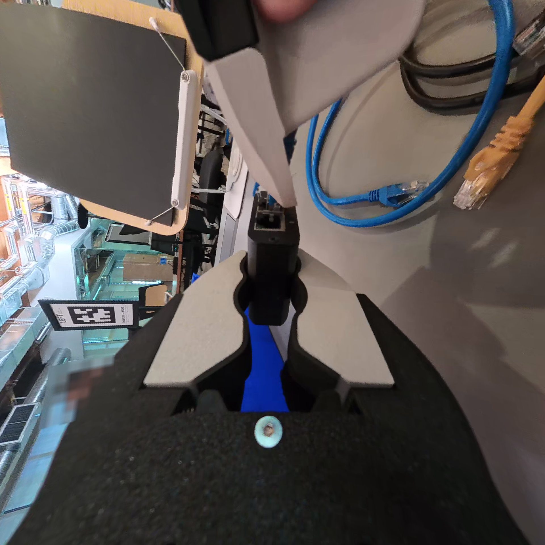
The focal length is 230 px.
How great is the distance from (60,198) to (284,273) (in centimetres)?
608.7

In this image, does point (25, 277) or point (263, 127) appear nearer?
point (263, 127)

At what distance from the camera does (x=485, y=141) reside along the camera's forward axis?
4.74 inches

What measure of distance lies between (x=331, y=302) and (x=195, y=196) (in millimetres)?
2542

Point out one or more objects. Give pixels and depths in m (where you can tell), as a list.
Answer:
- black cord [442,73]
- orange cord plug [486,165]
- small black switch [272,250]: 0.090 m

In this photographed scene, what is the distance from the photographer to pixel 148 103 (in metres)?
0.375

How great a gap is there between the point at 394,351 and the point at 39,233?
18.978 ft

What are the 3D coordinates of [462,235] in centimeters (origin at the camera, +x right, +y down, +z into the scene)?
(10.6, -2.1, 12.8)

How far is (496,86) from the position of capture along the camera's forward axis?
0.357 ft

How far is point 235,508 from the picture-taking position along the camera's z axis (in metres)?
0.039

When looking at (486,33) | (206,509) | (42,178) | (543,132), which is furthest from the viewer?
(42,178)

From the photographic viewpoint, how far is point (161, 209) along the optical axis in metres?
0.438

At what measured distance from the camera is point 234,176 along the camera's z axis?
529 mm

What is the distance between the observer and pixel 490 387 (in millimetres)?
113

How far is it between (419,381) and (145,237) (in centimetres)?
216.8

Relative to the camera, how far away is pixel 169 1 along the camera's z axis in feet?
9.578

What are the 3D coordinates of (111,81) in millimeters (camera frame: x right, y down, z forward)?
(-264, -313, 375)

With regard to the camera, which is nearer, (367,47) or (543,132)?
(367,47)
